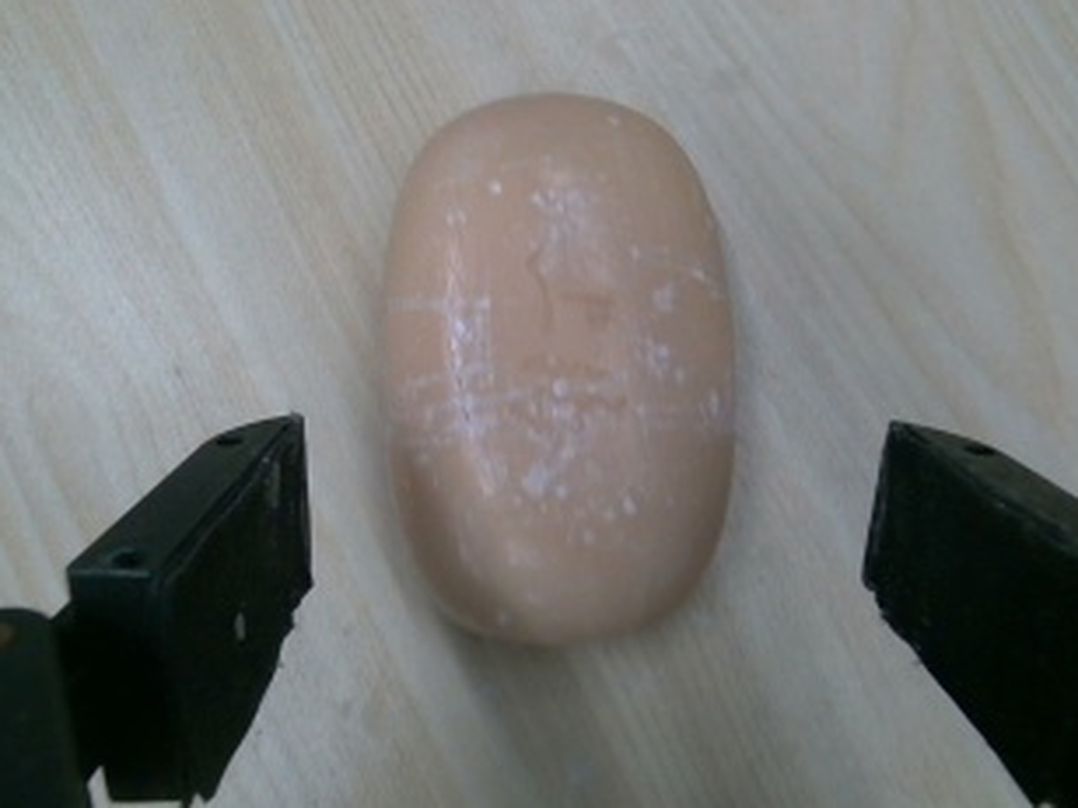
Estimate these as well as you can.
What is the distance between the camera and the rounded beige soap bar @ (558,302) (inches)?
4.7 in.

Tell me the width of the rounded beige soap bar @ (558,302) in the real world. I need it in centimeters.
5.5 cm.

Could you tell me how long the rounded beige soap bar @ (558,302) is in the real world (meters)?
0.091 m.

